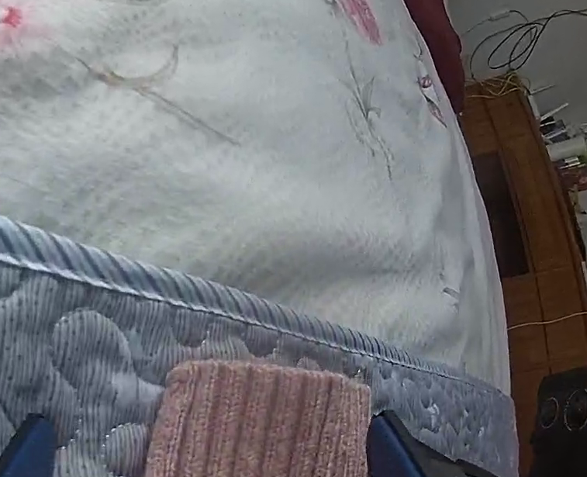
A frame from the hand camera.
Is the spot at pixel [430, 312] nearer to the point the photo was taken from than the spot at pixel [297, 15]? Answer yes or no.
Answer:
No
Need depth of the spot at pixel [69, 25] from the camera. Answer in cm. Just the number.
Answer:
12.8
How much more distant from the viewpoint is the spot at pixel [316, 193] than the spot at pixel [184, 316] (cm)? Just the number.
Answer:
9.5
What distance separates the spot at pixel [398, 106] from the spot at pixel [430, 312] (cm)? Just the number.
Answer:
20.3
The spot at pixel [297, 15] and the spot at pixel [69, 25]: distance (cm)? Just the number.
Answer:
19.0
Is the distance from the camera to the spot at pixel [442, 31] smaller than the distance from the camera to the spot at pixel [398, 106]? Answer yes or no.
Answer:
No
